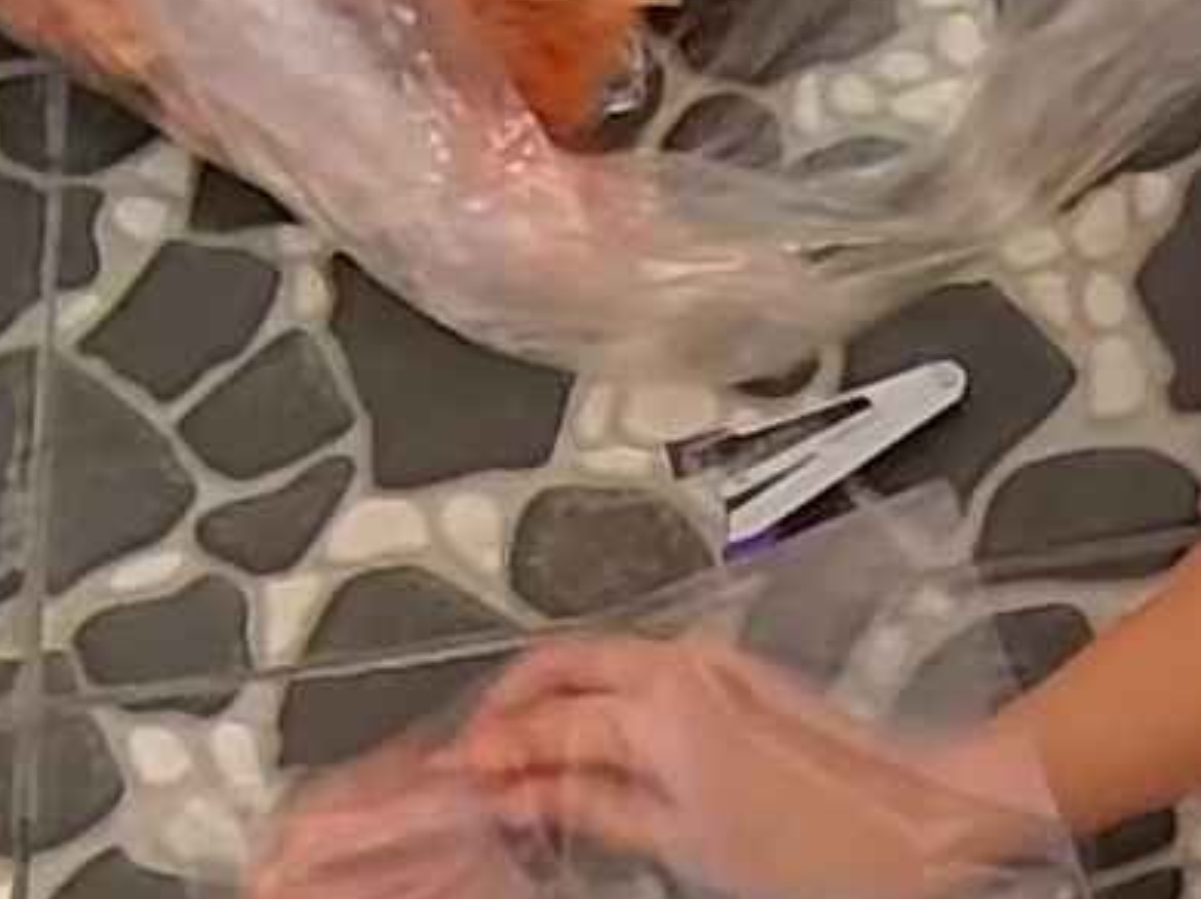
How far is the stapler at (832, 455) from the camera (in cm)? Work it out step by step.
Edges: (677, 478), (969, 381)
Physical span: about 9.6 cm
Span in the image = sqrt((969 - 677)^2 + (478 - 381)^2) = 308 px
Focal length: about 1810 px
Depth = focal length * physical span / span in the image = 1810 * 9.6 / 308 = 56.4 cm
